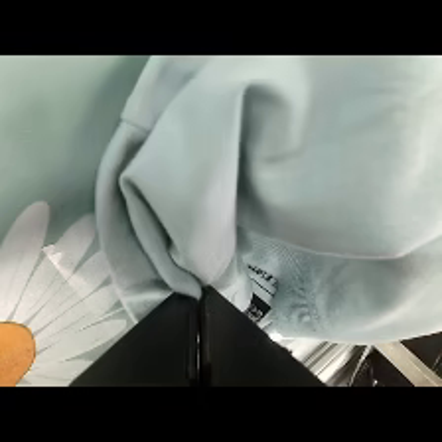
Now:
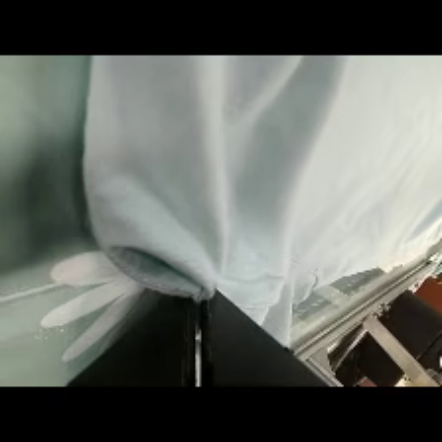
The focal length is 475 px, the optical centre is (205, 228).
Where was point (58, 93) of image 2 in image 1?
out of view
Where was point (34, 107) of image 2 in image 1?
out of view
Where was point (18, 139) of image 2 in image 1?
out of view
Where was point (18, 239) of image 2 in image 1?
out of view
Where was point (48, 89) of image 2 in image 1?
out of view
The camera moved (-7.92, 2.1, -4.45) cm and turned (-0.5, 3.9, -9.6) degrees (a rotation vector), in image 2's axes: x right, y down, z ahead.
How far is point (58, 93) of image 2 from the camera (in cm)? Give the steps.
Same point in image 1: out of view, so can't triangulate
Depth by eye ≈ 11.1 cm
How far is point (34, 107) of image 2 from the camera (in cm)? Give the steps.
Same point in image 1: out of view, so can't triangulate
Depth by eye ≈ 10.9 cm
